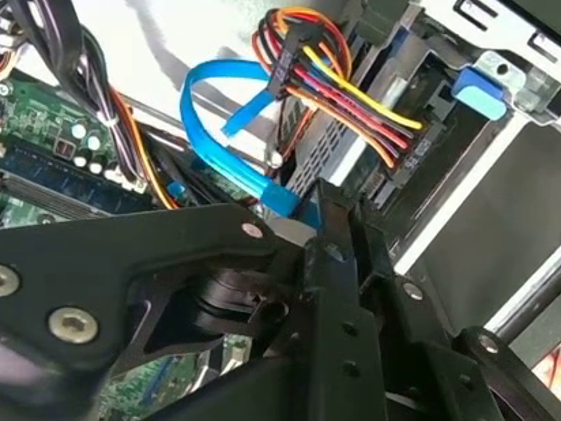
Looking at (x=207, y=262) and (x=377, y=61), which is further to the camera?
(x=377, y=61)

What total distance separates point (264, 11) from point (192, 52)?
0.155ft

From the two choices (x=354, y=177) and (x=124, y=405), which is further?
(x=124, y=405)

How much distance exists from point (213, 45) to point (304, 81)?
158mm

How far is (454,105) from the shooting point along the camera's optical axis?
0.175 m

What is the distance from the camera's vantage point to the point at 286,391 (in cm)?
8.3

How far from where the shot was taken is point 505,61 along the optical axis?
16.1 cm

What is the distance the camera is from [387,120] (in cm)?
17.1

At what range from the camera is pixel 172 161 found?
0.277m

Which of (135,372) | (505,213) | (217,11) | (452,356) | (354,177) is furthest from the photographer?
(135,372)

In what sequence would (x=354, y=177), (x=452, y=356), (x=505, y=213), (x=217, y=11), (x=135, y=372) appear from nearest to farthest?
(x=452, y=356)
(x=354, y=177)
(x=505, y=213)
(x=217, y=11)
(x=135, y=372)

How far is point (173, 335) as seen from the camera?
4.33 inches

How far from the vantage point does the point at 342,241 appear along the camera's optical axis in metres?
0.134

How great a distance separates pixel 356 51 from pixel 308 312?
0.172m

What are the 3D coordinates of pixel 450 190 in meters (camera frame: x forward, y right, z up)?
(0.189, 0.060, 0.007)

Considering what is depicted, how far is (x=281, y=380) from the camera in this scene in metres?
0.085

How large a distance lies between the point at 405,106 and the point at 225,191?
13.2 cm

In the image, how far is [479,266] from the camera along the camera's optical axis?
0.247m

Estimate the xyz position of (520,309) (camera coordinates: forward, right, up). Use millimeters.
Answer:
(197, 91, -37)

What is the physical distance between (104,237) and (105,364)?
2.8cm

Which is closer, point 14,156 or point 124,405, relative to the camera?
point 14,156

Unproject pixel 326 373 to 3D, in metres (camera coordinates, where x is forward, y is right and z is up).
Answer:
(0.080, 0.007, -0.025)

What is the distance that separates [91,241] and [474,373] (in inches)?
2.83
